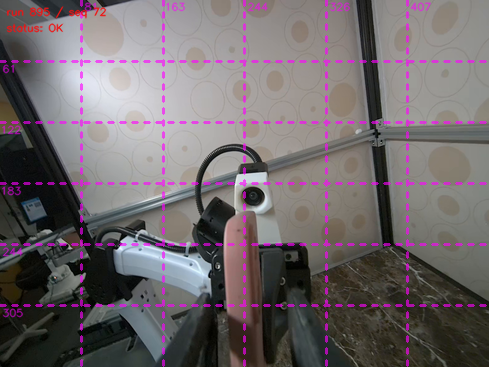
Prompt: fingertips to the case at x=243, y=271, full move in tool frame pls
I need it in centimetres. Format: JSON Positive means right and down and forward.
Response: {"right_cm": -0.2, "down_cm": -1.5, "forward_cm": 0.3}

